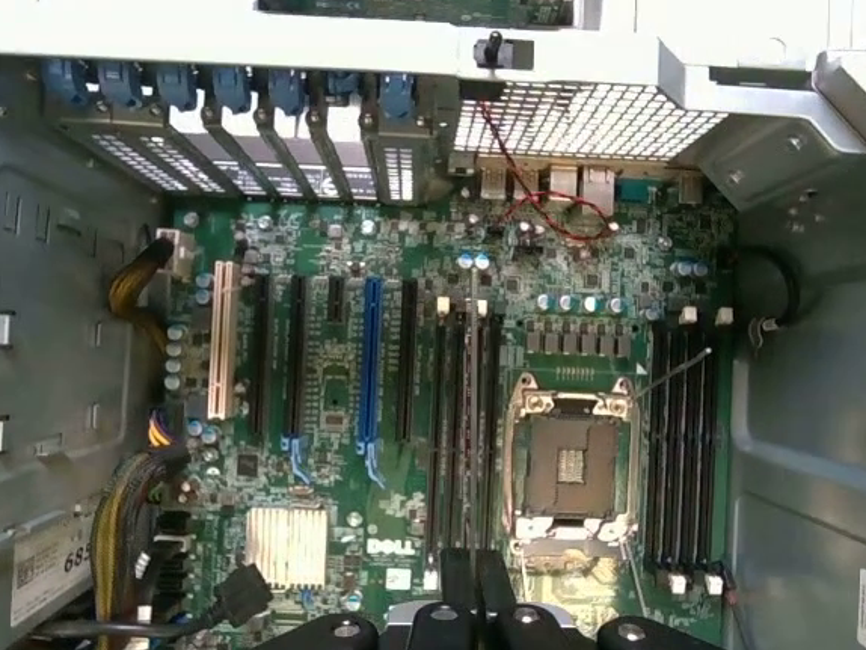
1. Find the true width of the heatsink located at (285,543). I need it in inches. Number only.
1.7
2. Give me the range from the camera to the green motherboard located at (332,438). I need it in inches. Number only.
13.3
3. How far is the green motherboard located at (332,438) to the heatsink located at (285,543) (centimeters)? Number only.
6.3
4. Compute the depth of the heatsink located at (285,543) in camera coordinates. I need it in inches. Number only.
12.9
